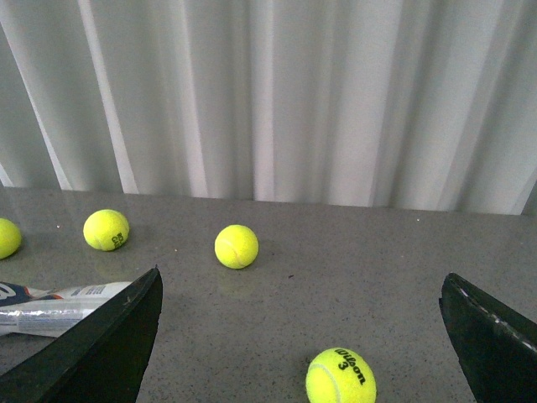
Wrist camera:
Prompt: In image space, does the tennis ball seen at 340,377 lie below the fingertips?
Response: yes

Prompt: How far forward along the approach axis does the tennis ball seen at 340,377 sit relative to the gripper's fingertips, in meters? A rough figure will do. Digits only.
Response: 0.11

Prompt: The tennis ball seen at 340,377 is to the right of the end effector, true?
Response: yes

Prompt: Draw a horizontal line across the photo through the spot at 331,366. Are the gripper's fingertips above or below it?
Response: above

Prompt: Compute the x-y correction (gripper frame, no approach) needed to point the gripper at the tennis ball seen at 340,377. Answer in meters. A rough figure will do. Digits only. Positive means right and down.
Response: (0.06, 0.22)

